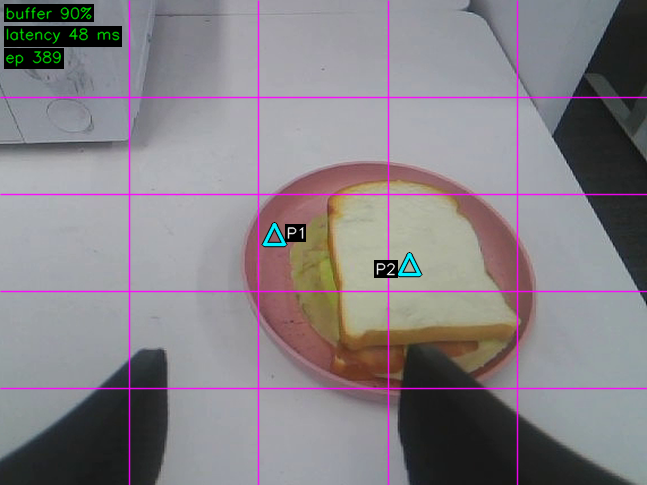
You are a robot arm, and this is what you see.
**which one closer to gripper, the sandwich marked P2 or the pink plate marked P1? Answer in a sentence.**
Of the sandwich marked P2 and the pink plate marked P1, the manipulator's fingertips sit nearer to the sandwich.

